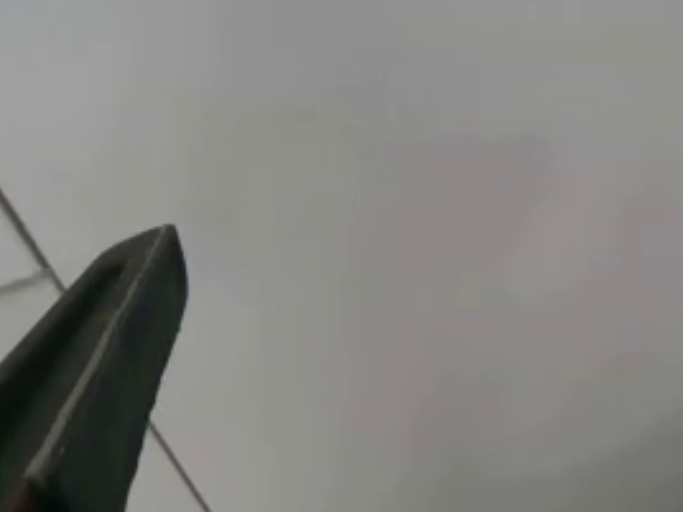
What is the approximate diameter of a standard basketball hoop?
About 46 centimetres (18 inches).
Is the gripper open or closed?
It cannot be determined whether the gripper is open or closed, because only one pointed part of it is clearly visible.
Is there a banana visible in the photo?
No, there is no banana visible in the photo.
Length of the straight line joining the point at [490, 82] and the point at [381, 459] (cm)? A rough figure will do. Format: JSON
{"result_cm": 21}
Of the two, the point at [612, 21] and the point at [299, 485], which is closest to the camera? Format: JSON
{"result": "point at [612, 21]"}
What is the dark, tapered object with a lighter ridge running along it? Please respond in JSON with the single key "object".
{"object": "gripper finger"}
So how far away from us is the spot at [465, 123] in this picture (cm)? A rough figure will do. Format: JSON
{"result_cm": 27}
